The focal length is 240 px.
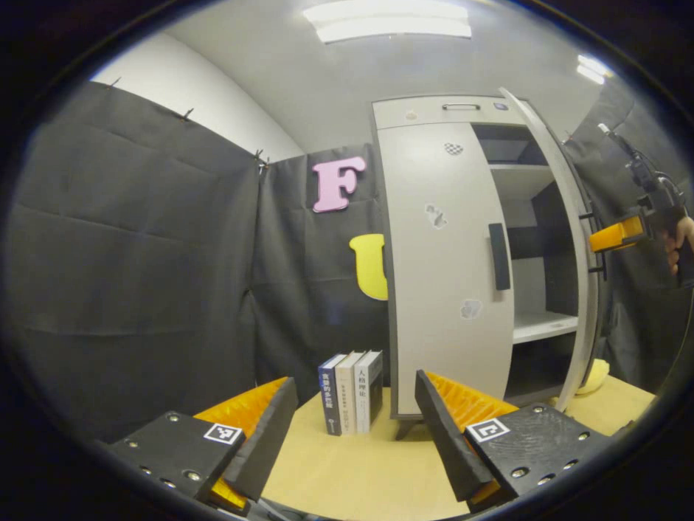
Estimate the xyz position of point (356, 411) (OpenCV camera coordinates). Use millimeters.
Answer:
(25, 491, 548)

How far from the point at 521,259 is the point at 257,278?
1.144 m

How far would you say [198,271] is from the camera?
2.687 feet

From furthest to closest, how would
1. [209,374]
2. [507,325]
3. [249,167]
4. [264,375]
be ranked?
[249,167]
[264,375]
[209,374]
[507,325]

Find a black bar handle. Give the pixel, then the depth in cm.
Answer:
(498, 256), 38.5 cm

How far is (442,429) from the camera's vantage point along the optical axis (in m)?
0.073

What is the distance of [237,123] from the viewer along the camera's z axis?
56.73 inches

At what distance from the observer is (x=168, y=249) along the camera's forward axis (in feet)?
2.296

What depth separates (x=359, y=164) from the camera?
1.121m

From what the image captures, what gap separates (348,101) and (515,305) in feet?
7.886

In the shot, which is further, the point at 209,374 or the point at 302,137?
the point at 302,137

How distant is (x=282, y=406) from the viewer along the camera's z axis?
4.17 inches

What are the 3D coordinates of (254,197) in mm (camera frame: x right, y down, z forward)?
(-518, -399, 1199)

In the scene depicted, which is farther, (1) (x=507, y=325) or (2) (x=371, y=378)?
(2) (x=371, y=378)

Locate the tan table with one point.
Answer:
[361,466]

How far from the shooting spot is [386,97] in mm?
556

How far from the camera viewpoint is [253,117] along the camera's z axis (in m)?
1.658

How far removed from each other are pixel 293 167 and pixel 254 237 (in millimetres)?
509

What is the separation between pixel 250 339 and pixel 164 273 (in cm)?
53.3
